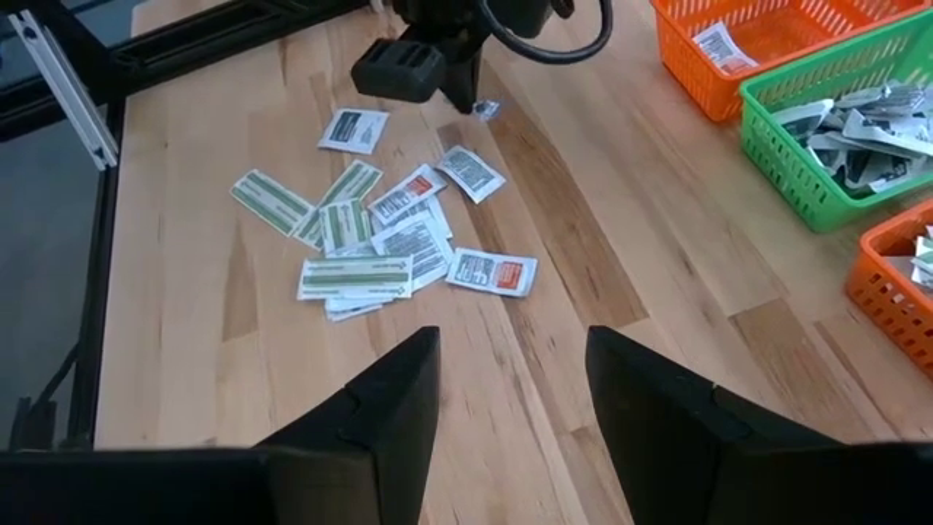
Seen from the wrist camera, the green basket at (889, 56) is offset from the fingertips by 28.9 centimeters to the right.
Horizontally, the green-and-white strip packet at (260, 194) is offset from the gripper to the left.
Depth-wise, along the approach, the green-and-white strip packet at (260, 194) lies in front of the fingers by 32.2 centimeters.
The white packet at (487, 271) is located 23.9 centimeters from the end effector's fingertips.
The approach-axis offset between the TCP and the green basket at (889, 56) is 27.3 centimeters.
On the wrist cam picture, the green basket at (889, 56) is away from where the fingers aim, vertically, by 7.7 centimeters up.
